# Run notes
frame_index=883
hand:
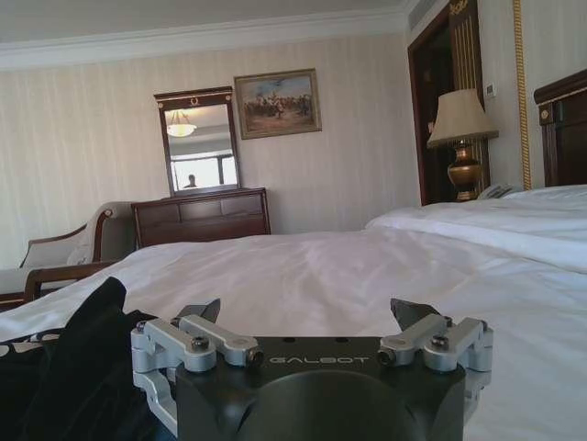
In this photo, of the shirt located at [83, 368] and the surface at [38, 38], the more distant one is the surface at [38, 38].
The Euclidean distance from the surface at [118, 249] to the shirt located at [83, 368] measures 10.2 feet.
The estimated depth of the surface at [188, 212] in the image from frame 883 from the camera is 10.1 feet.
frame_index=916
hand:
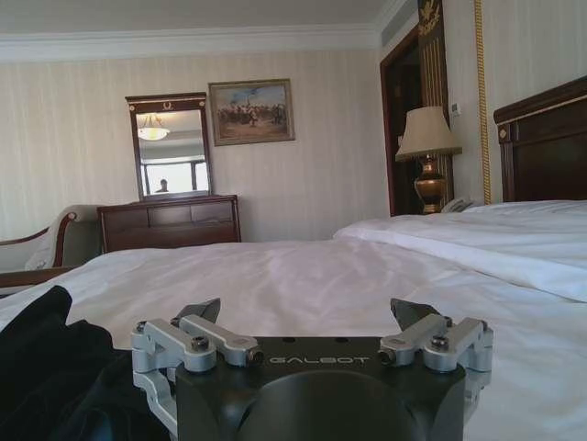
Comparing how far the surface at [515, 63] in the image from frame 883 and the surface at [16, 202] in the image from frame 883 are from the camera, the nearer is the surface at [515, 63] in the image from frame 883.
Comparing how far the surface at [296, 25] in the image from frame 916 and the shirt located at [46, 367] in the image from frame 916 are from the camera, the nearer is the shirt located at [46, 367] in the image from frame 916.
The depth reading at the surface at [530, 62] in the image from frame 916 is 5.9 feet.
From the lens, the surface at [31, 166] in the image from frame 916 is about 10.8 feet away.
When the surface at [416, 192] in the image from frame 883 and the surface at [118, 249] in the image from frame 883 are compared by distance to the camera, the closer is the surface at [118, 249] in the image from frame 883.
